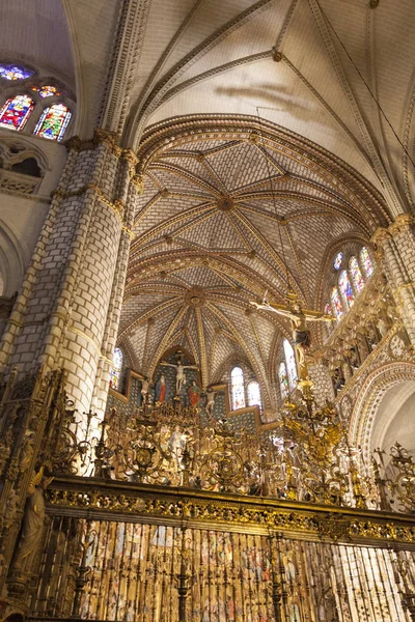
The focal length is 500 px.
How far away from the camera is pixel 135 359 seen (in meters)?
21.4

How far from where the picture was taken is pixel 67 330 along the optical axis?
717 cm

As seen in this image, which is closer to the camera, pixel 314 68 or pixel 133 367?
pixel 314 68

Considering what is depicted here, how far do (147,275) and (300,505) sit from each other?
13629mm

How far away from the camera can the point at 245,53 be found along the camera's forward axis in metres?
14.0

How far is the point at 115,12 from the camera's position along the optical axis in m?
12.1

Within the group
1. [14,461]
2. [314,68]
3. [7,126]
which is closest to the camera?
[14,461]

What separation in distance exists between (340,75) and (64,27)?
303 inches

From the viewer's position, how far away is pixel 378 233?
12906mm

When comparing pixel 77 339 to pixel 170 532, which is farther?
pixel 170 532

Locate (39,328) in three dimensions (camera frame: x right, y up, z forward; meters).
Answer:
(-2.38, -0.24, 7.05)

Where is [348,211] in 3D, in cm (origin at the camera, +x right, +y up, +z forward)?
(428, 302, 1511)

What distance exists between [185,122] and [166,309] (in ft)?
31.3

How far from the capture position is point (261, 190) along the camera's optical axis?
1716cm

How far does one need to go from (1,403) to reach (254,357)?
51.8 feet

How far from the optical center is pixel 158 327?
72.2 feet

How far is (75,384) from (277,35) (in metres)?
11.9

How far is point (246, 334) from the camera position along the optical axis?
21438mm

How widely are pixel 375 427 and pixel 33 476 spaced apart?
11916mm

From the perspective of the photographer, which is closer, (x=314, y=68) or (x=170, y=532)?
(x=170, y=532)

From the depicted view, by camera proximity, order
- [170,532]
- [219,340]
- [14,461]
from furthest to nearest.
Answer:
[219,340] > [170,532] > [14,461]

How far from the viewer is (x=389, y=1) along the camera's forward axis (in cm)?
1330

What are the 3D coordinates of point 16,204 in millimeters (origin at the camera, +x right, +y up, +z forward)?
(-3508, 1949, 9086)
